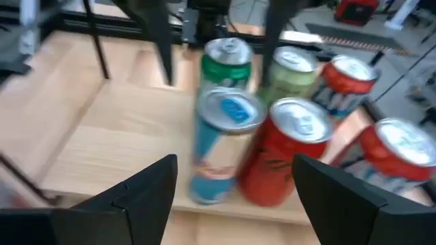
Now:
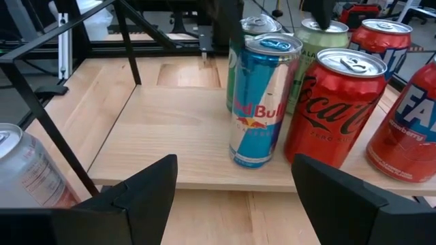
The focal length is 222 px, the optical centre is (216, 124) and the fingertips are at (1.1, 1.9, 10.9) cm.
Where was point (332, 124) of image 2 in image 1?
[278, 173]
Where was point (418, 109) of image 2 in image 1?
[357, 165]
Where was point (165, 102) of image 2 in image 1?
[133, 105]
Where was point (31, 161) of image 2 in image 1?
out of view
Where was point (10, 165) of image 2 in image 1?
out of view
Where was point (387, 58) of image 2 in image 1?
[348, 101]
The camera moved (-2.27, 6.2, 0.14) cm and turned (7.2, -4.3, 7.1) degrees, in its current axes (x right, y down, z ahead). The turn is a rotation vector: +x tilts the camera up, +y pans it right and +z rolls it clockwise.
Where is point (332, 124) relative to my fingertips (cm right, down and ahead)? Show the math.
Match in image 1: (278, 173)
Lens distortion: small
With the camera's turn undone = (278, 173) rotated by (-7.2, 4.3, -7.1) degrees = (307, 195)
Disparity in y = 195 - 124 = 71 px
Pixels from centre = 195 - 124 = 71 px
Depth = (focal length * move down - pixels from centre * move ahead) / disparity = (222 * 6.2 - 71 * 0.14) / 71 = (1376.4 - 9.94) / 71 = 1366.46 / 71 = 19.2 cm
Right of the camera: about 10.1 cm
Down from the camera: about 0.1 cm
From the fingertips = (right, down, depth) - fingertips = (10.1, 0.1, 19.2) - (1.1, 1.9, 10.9) = (9.0, -1.8, 8.3) cm
Between the fingers? no
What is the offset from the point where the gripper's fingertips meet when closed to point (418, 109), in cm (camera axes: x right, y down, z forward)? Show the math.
Match in image 1: (357, 165)
Lens distortion: small
With the camera's turn undone = (357, 165) rotated by (-7.2, 4.3, -7.1) degrees = (392, 177)
Disparity in y = 177 - 109 = 68 px
Pixels from centre = 177 - 124 = 53 px
Depth = (focal length * move down - pixels from centre * move ahead) / disparity = (222 * 6.2 - 53 * 0.14) / 68 = (1376.4 - 7.42) / 68 = 1368.98 / 68 = 20.1 cm
Right of the camera: about 18.6 cm
Down from the camera: about -1.4 cm
From the fingertips = (right, down, depth) - fingertips = (18.6, -1.4, 20.1) - (1.1, 1.9, 10.9) = (17.5, -3.3, 9.2) cm
Between the fingers? no
